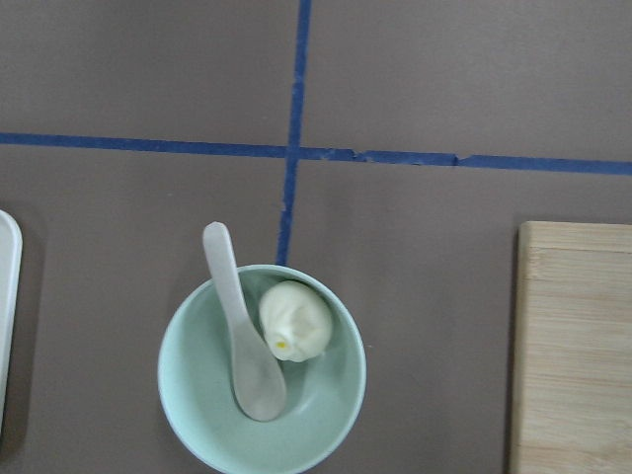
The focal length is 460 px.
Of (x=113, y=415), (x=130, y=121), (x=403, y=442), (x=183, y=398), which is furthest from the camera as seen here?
(x=130, y=121)

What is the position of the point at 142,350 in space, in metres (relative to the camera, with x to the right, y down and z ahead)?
(-0.140, 0.092, 0.366)

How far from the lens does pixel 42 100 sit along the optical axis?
0.40m

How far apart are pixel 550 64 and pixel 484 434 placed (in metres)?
0.28

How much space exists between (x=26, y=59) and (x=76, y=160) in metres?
0.11

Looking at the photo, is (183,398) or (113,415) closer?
(183,398)

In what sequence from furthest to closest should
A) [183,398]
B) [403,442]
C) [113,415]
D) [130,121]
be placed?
1. [130,121]
2. [113,415]
3. [403,442]
4. [183,398]

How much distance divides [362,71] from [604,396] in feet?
0.97

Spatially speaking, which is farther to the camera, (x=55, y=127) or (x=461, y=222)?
(x=55, y=127)

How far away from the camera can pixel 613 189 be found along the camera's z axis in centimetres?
33.9

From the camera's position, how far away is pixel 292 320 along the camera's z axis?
30.9 cm

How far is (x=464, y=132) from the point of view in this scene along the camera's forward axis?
1.166 ft

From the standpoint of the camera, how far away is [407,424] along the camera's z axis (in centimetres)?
33.8

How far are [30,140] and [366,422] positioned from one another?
0.37 meters

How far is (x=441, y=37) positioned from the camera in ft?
1.20

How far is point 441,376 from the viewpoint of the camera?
33.9 centimetres

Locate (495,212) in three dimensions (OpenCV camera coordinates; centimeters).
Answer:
(13.5, -1.7, 34.6)

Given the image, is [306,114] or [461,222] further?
[306,114]

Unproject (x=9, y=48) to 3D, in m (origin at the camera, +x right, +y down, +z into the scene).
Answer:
(-0.277, -0.168, 0.408)

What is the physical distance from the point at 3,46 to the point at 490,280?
1.525ft

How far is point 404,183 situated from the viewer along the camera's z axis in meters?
0.36

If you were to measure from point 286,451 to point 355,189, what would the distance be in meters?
0.20

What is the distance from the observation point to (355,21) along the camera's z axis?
374mm
